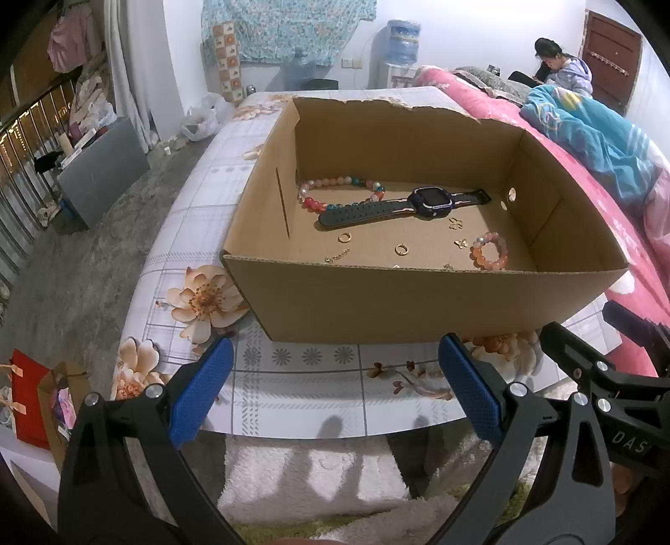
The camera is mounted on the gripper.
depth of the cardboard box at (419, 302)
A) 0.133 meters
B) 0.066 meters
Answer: A
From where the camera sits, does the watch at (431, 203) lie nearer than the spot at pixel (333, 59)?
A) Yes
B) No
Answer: A
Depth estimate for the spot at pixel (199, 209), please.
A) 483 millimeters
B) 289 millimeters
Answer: B
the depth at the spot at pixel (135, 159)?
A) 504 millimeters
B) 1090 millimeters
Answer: B
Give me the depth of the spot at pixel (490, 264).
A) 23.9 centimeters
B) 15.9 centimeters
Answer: A
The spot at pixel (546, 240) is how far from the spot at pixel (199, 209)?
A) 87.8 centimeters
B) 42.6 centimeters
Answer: B
